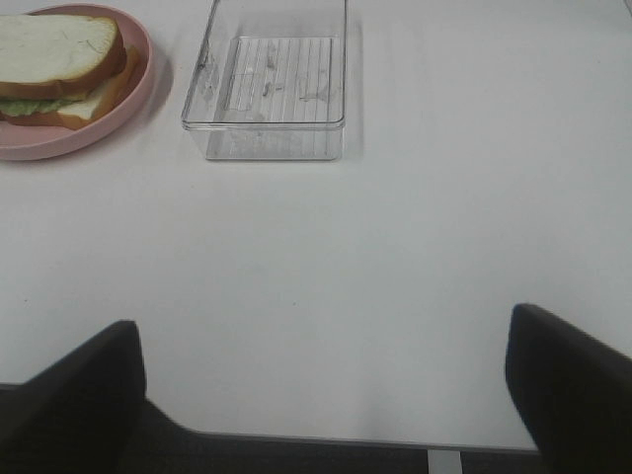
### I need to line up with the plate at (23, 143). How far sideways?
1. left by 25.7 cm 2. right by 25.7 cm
1. left by 25.7 cm

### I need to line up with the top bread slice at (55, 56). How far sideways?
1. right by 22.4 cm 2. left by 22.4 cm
2. left by 22.4 cm

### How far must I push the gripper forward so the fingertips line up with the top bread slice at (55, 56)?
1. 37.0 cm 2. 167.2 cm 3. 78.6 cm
1. 37.0 cm

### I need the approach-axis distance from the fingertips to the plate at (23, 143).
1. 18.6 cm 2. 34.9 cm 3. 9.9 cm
2. 34.9 cm

